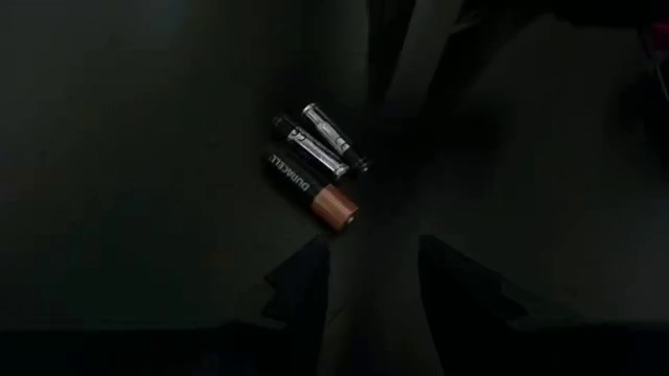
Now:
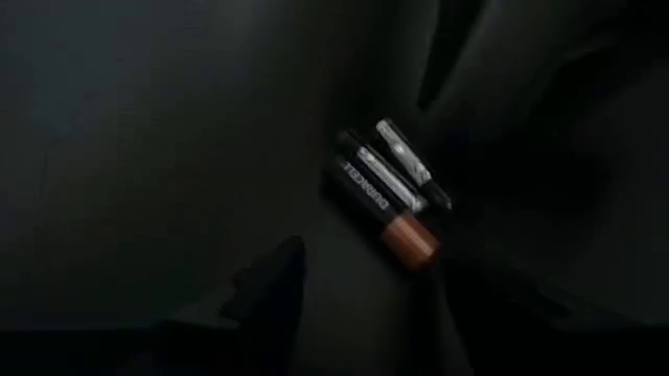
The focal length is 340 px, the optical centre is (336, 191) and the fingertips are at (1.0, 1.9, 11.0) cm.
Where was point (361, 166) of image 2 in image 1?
[294, 145]
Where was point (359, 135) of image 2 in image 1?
[290, 119]
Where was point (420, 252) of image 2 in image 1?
[341, 215]
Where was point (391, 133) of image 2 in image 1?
[315, 115]
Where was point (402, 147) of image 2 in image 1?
[325, 126]
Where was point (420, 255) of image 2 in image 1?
[341, 217]
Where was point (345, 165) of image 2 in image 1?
[272, 158]
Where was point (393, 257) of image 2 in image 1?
[323, 221]
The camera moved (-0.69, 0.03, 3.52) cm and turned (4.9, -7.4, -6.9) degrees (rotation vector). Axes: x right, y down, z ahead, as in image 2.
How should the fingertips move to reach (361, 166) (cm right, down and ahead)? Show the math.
Same point in image 1: (294, 145)
Lens distortion: small
Corrected for the turn = (294, 145) rotated by (-4.9, 7.4, 6.9) degrees = (342, 173)
Parallax in x = 342 - 361 = -19 px
Pixels from centre = 342 - 336 = 6 px
Depth = (focal length * move right - pixels from centre * move ahead) / parallax = (340 * (-0.69) - 6 * 3.52) / (-19) = (-234.6 - 21.12) / (-19) = -255.72 / (-19) = 13.5 cm
Right of the camera = (x - centre x) * depth / focal length = (361 - 336) * 13.5 / 340 = 1.0 cm
Down from the camera = (y - centre y) * depth / focal length = (166 - 191) * 13.5 / 340 = -1.0 cm
From the fingertips = (right, down, depth) - fingertips = (1.0, -1.0, 13.5) - (1.0, 1.9, 11.0) = (0.0, -2.9, 2.5) cm
Is that point where the fingertips would close? no
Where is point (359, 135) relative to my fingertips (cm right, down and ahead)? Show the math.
Same point in image 1: (290, 119)
Lens distortion: small
Corrected for the turn = (290, 119) rotated by (-4.9, 7.4, 6.9) degrees = (341, 147)
Parallax in x = 341 - 359 = -18 px
Pixels from centre = 341 - 336 = 5 px
Depth = (focal length * move right - pixels from centre * move ahead) / parallax = (340 * (-0.69) - 5 * 3.52) / (-18) = (-234.6 - 17.6) / (-18) = -252.2 / (-18) = 14.0 cm
Right of the camera = (x - centre x) * depth / focal length = (359 - 336) * 14.0 / 340 = 0.9 cm
Down from the camera = (y - centre y) * depth / focal length = (135 - 191) * 14.0 / 340 = -2.3 cm
From the fingertips = (right, down, depth) - fingertips = (0.9, -2.3, 14.0) - (1.0, 1.9, 11.0) = (-0.1, -4.2, 3.0) cm
Is that point where the fingertips would close? no
